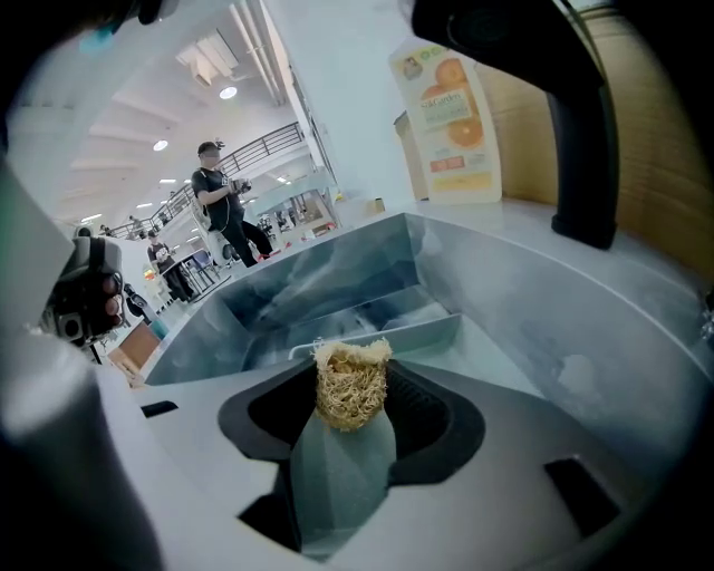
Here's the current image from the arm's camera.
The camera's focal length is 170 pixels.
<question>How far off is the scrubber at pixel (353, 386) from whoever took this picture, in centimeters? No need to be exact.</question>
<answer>roughly 9 cm</answer>
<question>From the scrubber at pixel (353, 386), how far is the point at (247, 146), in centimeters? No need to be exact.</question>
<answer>roughly 732 cm</answer>
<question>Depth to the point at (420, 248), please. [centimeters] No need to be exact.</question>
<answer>roughly 24 cm</answer>
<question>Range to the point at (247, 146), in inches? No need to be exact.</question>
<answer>roughly 170 in</answer>
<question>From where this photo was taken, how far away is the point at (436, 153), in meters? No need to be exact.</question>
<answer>roughly 0.16 m</answer>
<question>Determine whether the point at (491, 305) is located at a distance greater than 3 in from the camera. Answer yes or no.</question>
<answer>yes</answer>
